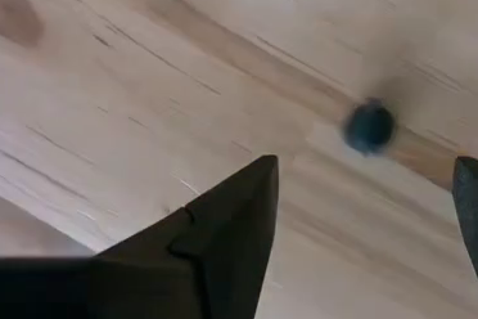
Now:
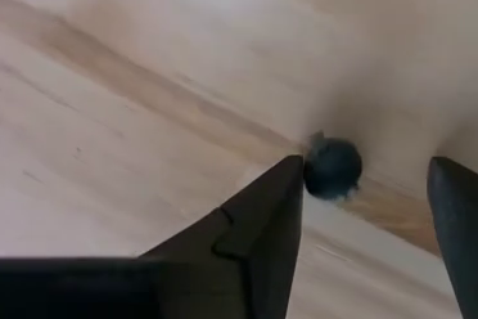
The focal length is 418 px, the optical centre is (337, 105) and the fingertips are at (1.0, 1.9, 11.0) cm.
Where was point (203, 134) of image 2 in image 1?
[278, 90]
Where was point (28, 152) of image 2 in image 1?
[133, 100]
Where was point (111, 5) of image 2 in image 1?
out of view
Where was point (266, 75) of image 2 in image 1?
[334, 41]
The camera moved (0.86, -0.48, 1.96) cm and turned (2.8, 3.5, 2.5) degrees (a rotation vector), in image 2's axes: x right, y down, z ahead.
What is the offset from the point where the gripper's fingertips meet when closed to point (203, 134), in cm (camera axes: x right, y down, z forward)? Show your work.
In image 1: (278, 90)
Lens distortion: small
With the camera's turn undone = (278, 90) rotated by (-2.8, -3.5, -2.5) degrees = (252, 114)
Shift in x = 252 - 203 = 49 px
Pixels from centre = 252 - 337 = -85 px
Depth = (focal length * move right - pixels from centre * move ahead) / shift = (418 * 0.86 - (-85) * 1.96) / 49 = (359.48 - (-166.6)) / 49 = 526.08 / 49 = 10.7 cm
Right of the camera = (x - centre x) * depth / focal length = (203 - 337) * 10.7 / 418 = -3.4 cm
Down from the camera = (y - centre y) * depth / focal length = (134 - 105) * 10.7 / 418 = 0.7 cm
Offset = (right, down, depth) - fingertips = (-3.4, 0.7, 10.7) - (1.0, 1.9, 11.0) = (-4.4, -1.2, -0.3) cm
Would the fingertips close on that exact spot? maybe
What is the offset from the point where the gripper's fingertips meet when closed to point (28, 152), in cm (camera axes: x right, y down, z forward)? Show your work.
In image 1: (133, 100)
Lens distortion: small
With the camera's turn undone = (133, 100) rotated by (-2.8, -3.5, -2.5) degrees = (101, 130)
Shift in x = 101 - 28 = 73 px
Pixels from centre = 101 - 337 = -236 px
Depth = (focal length * move right - pixels from centre * move ahead) / shift = (418 * 0.86 - (-236) * 1.96) / 73 = (359.48 - (-462.56)) / 73 = 822.04 / 73 = 11.3 cm
Right of the camera = (x - centre x) * depth / focal length = (28 - 337) * 11.3 / 418 = -8.4 cm
Down from the camera = (y - centre y) * depth / focal length = (152 - 105) * 11.3 / 418 = 1.3 cm
Offset = (right, down, depth) - fingertips = (-8.4, 1.3, 11.3) - (1.0, 1.9, 11.0) = (-9.4, -0.6, 0.3) cm
Would the fingertips close on that exact spot? no
